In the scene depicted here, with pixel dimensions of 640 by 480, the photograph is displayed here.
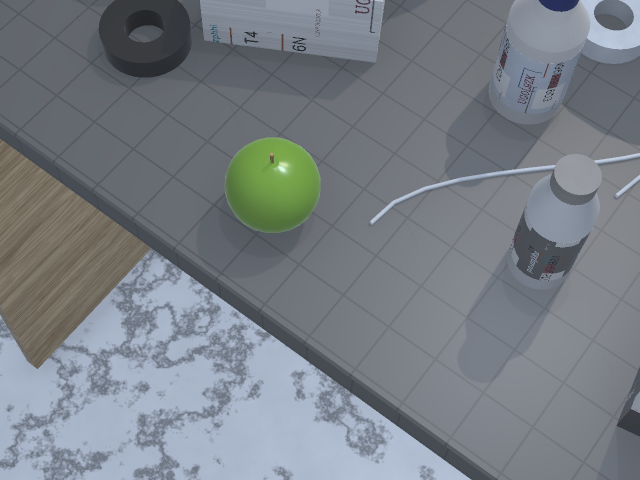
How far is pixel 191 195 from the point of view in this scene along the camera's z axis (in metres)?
0.81

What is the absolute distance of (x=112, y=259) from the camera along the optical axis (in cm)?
156.5

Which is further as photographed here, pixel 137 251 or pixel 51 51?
pixel 137 251

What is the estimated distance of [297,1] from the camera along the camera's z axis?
81.6 centimetres

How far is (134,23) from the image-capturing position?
2.866 feet

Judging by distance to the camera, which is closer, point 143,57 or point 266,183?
point 266,183

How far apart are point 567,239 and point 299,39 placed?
0.28 meters

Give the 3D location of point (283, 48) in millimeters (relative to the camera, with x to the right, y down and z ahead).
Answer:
(-29, -153, 869)

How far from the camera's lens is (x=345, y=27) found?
835 mm

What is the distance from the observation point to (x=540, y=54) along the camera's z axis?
0.77m

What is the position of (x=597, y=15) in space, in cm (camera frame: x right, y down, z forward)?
(22.8, -18.5, 89.8)

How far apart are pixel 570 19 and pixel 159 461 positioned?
0.97 metres

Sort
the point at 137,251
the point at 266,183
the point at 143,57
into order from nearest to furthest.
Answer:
1. the point at 266,183
2. the point at 143,57
3. the point at 137,251

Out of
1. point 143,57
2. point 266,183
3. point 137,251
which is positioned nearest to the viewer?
point 266,183

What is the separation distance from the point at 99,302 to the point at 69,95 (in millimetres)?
802

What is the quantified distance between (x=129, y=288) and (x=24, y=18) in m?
0.79

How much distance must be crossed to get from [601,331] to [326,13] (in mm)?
310

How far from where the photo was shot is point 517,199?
81.5cm

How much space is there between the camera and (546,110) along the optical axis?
832 millimetres

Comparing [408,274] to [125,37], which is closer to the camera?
[408,274]

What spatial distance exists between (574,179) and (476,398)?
166 mm

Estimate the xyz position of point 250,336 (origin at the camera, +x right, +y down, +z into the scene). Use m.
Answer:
(-0.102, 0.141, 1.597)

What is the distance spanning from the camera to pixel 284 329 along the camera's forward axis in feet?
2.50
